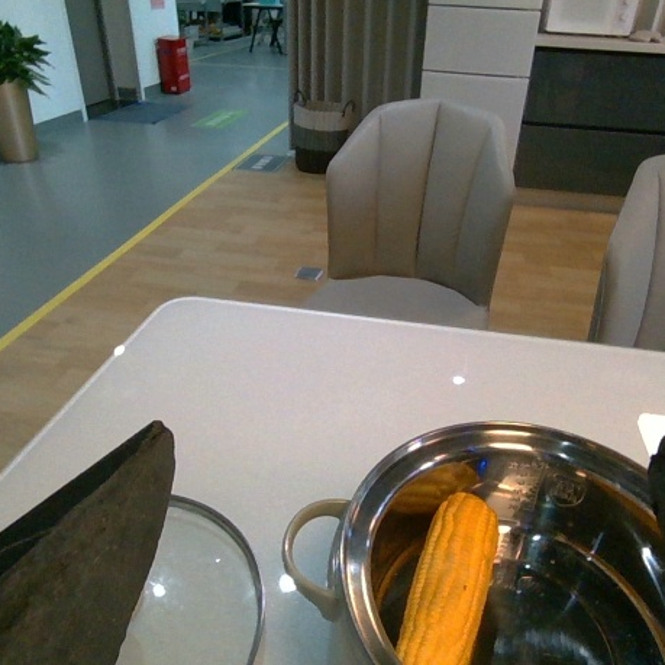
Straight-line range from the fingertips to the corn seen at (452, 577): 29.4cm.
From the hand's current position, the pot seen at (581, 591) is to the right.
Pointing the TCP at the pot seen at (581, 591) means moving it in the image down.
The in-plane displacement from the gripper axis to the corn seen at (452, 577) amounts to 5.1cm to the right and 24.5cm down.
